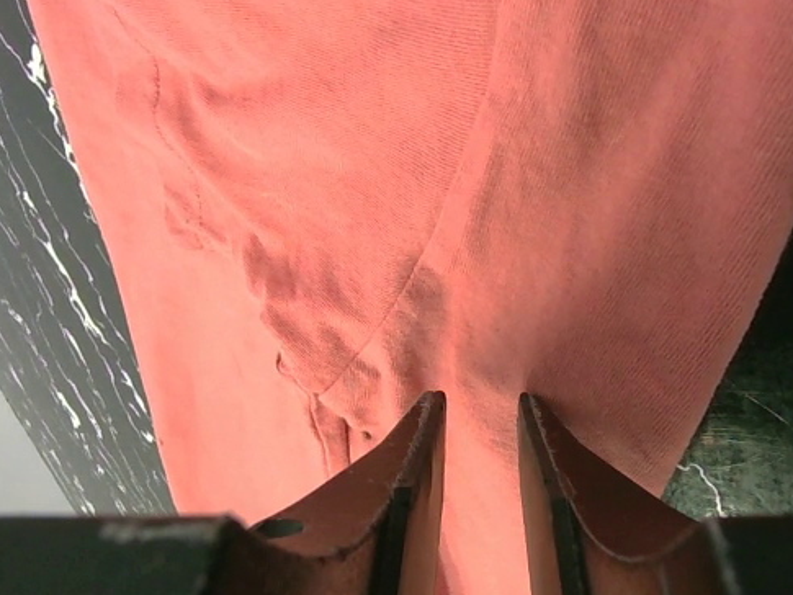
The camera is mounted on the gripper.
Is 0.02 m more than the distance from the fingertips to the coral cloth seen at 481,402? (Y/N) Y
